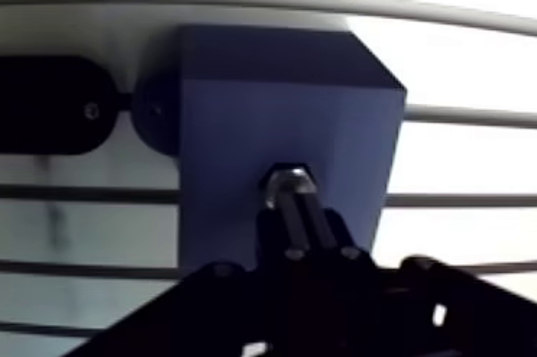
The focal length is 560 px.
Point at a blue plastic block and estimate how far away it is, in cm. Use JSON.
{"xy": [239, 116], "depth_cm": 17.7}
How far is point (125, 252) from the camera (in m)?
0.290
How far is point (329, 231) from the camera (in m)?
0.150
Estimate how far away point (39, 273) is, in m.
0.299
